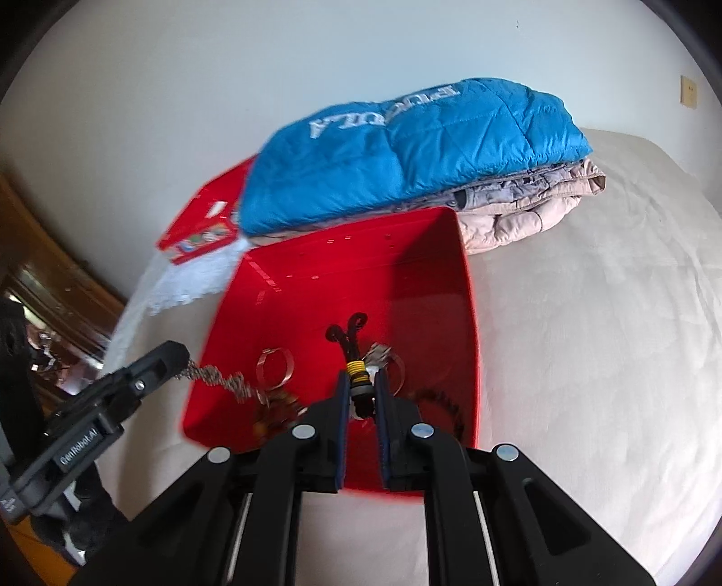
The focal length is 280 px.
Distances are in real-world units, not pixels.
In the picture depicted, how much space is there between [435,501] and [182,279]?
1.782ft

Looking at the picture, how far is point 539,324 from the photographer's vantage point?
210 millimetres

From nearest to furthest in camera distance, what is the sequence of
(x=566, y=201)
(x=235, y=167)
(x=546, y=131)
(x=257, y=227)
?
1. (x=546, y=131)
2. (x=566, y=201)
3. (x=257, y=227)
4. (x=235, y=167)

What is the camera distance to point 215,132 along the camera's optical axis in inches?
19.24

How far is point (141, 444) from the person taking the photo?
29.9cm

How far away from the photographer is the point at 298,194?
319mm

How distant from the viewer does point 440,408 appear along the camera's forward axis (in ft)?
0.676

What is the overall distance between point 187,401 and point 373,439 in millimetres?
178

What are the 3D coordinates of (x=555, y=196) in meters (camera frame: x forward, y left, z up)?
(0.240, -0.221, 0.126)

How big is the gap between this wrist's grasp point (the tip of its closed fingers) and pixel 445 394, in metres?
0.111

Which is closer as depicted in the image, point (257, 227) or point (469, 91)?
point (469, 91)

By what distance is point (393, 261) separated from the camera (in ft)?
1.001

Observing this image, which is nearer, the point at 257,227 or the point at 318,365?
the point at 318,365

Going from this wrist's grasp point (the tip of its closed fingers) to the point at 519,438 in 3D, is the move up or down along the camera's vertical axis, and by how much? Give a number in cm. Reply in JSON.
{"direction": "down", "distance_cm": 6.3}

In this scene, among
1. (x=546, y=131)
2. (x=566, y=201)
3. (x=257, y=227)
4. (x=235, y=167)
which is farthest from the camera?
(x=235, y=167)

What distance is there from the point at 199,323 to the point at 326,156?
0.318m

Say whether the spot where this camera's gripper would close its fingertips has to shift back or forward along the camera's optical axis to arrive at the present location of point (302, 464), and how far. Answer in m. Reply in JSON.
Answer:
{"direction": "back", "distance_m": 0.061}

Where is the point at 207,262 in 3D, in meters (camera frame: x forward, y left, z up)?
(0.437, 0.275, 0.080)

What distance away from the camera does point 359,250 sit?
0.982ft

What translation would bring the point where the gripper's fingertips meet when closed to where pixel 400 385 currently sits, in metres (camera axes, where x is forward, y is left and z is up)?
(0.099, -0.032, -0.030)

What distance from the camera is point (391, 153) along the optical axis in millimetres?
275

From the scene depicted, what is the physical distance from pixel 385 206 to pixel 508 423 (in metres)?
0.252

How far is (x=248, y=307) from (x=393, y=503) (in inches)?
10.41

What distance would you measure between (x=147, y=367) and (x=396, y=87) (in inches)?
22.00

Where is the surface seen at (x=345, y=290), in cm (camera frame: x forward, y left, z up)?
(31.4, 1.7, 1.9)

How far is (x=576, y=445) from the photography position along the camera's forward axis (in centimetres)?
14.4

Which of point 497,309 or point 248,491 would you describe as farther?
point 497,309
